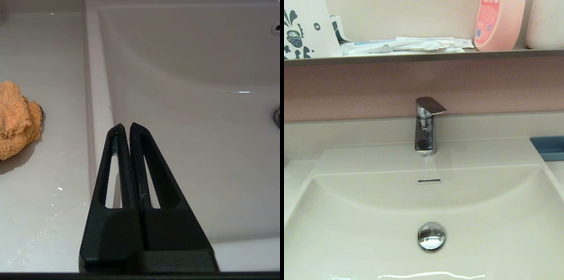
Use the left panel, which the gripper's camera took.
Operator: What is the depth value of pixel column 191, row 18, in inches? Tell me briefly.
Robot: Pixel column 191, row 18 sits 14.9 inches from the camera.
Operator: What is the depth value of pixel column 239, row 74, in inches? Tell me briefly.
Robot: Pixel column 239, row 74 sits 17.0 inches from the camera.
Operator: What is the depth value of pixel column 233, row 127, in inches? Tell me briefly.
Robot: Pixel column 233, row 127 sits 14.5 inches from the camera.
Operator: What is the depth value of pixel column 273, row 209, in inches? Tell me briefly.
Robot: Pixel column 273, row 209 sits 11.1 inches from the camera.
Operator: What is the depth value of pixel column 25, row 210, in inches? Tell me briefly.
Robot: Pixel column 25, row 210 sits 7.5 inches from the camera.
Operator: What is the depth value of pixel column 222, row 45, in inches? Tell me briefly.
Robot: Pixel column 222, row 45 sits 16.1 inches from the camera.
